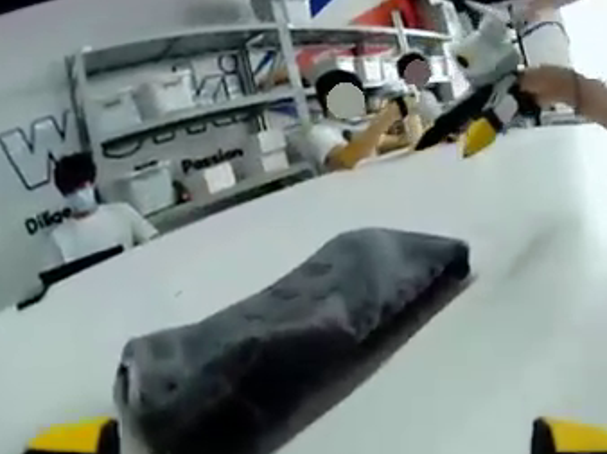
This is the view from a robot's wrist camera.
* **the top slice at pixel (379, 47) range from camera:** Not visible
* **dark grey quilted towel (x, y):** (290, 341)
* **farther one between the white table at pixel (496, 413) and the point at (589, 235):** The point at (589, 235)
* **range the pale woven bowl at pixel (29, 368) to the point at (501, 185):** Pale woven bowl not visible
